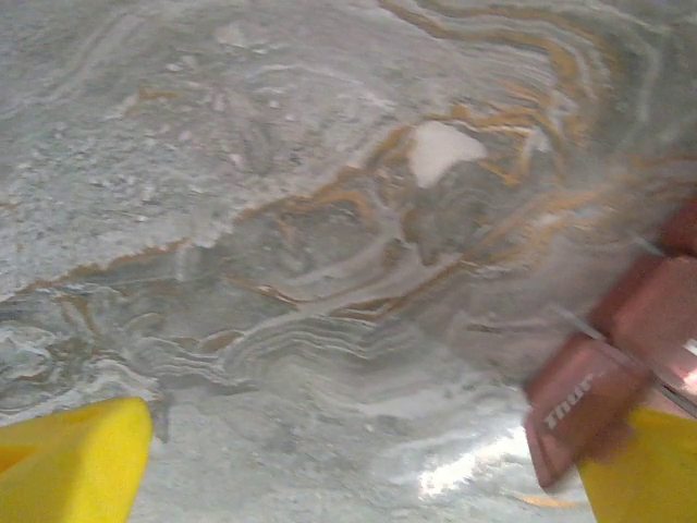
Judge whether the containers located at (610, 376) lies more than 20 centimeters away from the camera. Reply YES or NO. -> NO
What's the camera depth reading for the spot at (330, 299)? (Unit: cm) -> roughly 13.7 centimeters
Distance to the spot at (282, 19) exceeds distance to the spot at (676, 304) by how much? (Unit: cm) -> roughly 3.1 centimeters
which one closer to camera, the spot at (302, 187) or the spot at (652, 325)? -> the spot at (652, 325)
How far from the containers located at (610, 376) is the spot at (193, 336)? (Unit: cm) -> roughly 12.4 centimeters
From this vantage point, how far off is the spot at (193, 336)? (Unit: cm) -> roughly 14.5 centimeters
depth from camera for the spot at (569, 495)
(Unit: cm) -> roughly 13.0 centimeters
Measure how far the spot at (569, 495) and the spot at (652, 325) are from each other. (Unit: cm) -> roughly 6.3 centimeters
